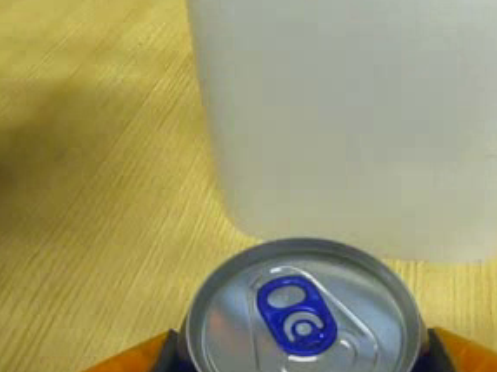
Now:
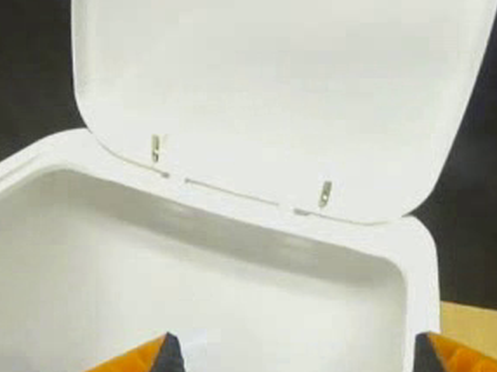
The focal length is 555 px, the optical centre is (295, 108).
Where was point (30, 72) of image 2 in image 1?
out of view
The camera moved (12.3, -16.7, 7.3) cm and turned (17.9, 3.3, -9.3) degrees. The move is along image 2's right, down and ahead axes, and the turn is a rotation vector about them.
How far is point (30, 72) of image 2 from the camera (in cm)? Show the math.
In image 1: out of view, so can't triangulate
Depth by eye: about 53.4 cm
